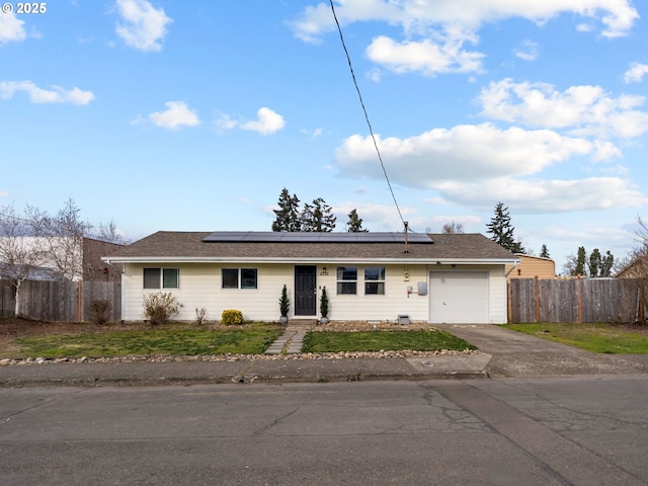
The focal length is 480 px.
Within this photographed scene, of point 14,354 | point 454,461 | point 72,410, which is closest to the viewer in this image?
point 454,461

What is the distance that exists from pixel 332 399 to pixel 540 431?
119 inches

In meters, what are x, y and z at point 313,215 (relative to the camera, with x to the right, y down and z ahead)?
(-1.15, -3.02, 52.50)

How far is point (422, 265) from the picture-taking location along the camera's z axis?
18359 millimetres

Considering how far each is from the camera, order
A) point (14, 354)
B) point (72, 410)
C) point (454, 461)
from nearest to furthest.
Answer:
point (454, 461)
point (72, 410)
point (14, 354)

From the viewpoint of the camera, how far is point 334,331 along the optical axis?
15.9 m

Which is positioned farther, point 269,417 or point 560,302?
point 560,302

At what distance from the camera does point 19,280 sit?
1873 centimetres

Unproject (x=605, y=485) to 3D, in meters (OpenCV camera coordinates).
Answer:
(2.41, 2.07, 4.14)

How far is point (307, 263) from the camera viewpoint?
1816 cm

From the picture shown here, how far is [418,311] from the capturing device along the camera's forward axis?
60.0 ft

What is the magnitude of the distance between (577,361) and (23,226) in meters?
24.0

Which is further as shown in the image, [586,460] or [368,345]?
[368,345]

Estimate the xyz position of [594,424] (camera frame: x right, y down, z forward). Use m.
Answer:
(3.37, 2.26, 6.02)

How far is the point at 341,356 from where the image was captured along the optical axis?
35.7 feet

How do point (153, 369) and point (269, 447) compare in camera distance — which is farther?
point (153, 369)

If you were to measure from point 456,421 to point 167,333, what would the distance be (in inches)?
462

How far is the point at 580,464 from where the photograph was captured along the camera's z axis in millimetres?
4652

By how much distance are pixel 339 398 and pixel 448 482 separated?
3.50 meters

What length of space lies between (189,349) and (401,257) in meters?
8.84

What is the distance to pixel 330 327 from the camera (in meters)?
17.0

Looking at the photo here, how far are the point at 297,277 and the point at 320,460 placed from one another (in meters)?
13.8

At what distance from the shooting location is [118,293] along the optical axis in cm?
1886
